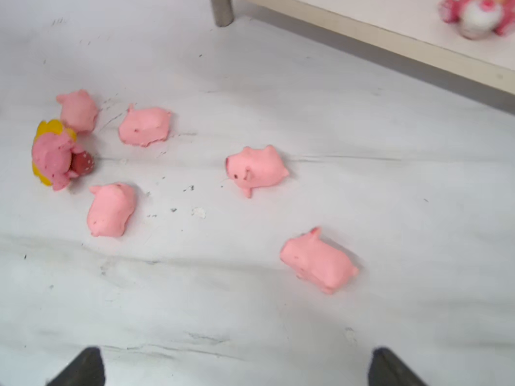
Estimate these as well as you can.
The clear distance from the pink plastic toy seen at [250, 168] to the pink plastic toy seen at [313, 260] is 5.1 cm.
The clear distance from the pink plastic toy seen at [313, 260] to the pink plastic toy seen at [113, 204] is 12.7 cm.
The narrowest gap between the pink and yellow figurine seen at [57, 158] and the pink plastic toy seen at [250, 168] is 12.8 cm.
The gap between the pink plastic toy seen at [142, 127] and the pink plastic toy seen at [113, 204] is 4.5 cm.
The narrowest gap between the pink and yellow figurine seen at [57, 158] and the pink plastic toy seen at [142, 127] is 3.2 cm.
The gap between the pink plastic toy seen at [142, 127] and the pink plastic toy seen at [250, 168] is 7.5 cm.
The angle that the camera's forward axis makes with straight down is 29 degrees.
